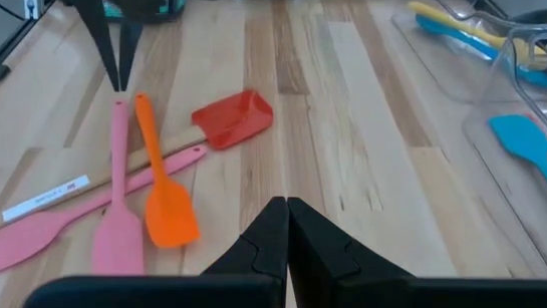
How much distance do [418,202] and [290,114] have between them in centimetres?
16.1

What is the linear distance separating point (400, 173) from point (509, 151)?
12.7cm

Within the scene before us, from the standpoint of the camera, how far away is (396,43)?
0.49 m

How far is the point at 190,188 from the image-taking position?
30.3 cm

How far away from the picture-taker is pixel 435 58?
0.47 m

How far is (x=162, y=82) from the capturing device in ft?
1.31

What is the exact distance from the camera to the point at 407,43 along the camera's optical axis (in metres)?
0.50

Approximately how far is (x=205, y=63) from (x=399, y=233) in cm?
31.2

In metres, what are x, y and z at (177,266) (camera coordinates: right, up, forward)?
(-0.076, -0.089, 0.254)

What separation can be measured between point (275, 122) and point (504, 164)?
24.2cm

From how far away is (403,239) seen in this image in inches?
11.21

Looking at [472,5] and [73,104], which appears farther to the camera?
[472,5]

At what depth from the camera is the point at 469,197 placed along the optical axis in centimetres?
31.9

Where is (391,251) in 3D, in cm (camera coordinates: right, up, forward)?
(9.8, -8.1, 27.7)

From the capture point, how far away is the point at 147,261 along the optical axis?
25.4 cm

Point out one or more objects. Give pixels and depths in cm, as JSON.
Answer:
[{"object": "wooden handle", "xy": [139, 160], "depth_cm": 31.1}]

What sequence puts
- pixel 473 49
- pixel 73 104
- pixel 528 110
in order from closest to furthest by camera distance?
pixel 73 104, pixel 528 110, pixel 473 49

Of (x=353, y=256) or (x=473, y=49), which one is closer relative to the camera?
(x=353, y=256)
